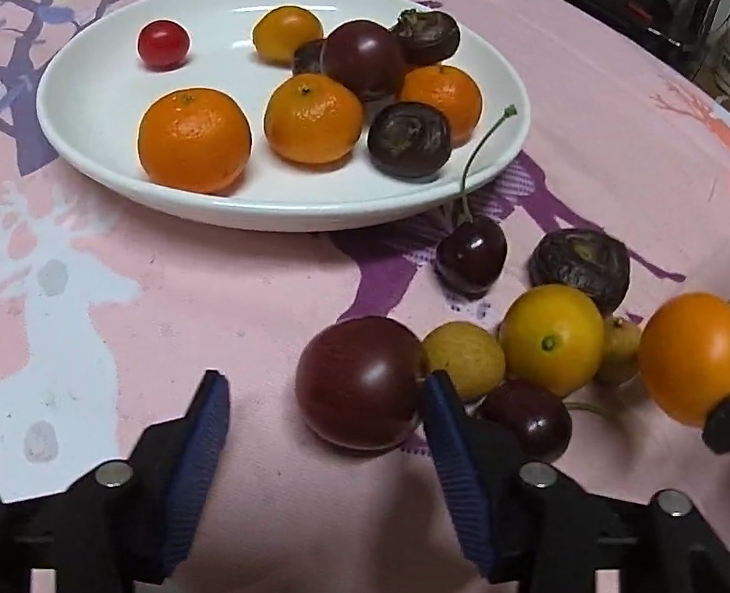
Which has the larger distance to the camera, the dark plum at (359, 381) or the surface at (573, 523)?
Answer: The dark plum at (359, 381) is more distant.
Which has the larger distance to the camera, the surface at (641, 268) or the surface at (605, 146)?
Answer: The surface at (605, 146) is more distant.
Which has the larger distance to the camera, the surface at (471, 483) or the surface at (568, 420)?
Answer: The surface at (568, 420) is more distant.
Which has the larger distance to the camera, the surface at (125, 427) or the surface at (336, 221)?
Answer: The surface at (336, 221) is more distant.
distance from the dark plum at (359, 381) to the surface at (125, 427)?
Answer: Best guess: 75 mm.
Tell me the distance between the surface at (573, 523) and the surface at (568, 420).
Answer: approx 69 mm
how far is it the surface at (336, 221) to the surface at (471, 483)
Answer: Close to 100 mm.
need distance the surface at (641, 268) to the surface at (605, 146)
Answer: About 104 mm, straight-line.
